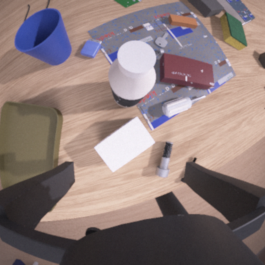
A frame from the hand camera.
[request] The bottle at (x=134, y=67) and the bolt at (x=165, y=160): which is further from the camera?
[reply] Given the bottle at (x=134, y=67) and the bolt at (x=165, y=160), the farther one from the lens is the bolt.
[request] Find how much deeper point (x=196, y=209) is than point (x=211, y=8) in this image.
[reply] Point (x=196, y=209) is more remote from the camera than point (x=211, y=8) by 852 mm.
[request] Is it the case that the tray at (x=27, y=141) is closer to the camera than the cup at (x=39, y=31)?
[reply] no
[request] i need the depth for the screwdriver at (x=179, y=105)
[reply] The screwdriver at (x=179, y=105) sits 223 mm from the camera.
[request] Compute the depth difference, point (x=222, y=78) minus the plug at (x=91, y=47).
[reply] From the viewpoint, point (x=222, y=78) is farther than the plug at (x=91, y=47) by approximately 39 mm.
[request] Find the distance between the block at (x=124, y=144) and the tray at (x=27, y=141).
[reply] Taking depth into account, the block at (x=124, y=144) and the tray at (x=27, y=141) are 205 mm apart.
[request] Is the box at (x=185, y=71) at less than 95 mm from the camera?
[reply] no
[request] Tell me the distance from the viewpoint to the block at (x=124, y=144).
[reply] From the lens, the block at (x=124, y=144) is about 193 mm away.
